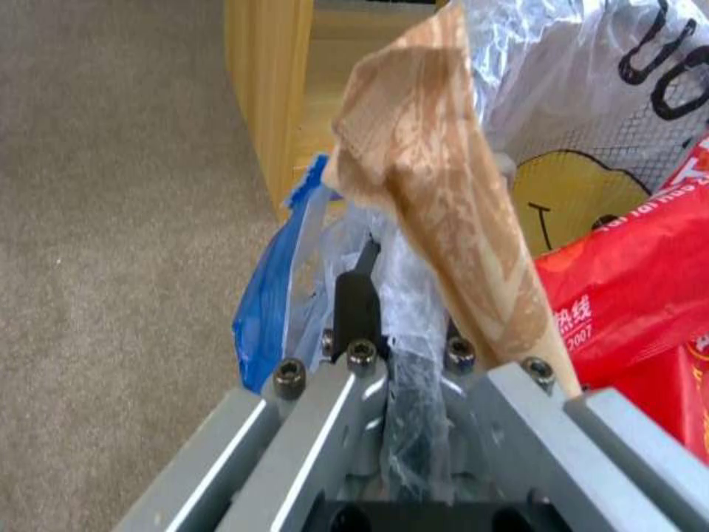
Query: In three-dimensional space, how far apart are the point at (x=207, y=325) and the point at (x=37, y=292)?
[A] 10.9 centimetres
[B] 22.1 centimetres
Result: B
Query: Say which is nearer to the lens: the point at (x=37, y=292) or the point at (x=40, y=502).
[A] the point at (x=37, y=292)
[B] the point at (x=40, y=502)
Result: B
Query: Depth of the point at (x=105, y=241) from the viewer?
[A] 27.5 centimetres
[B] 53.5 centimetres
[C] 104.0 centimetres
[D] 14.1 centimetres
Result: B
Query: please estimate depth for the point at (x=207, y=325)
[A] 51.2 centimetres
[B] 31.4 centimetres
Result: A
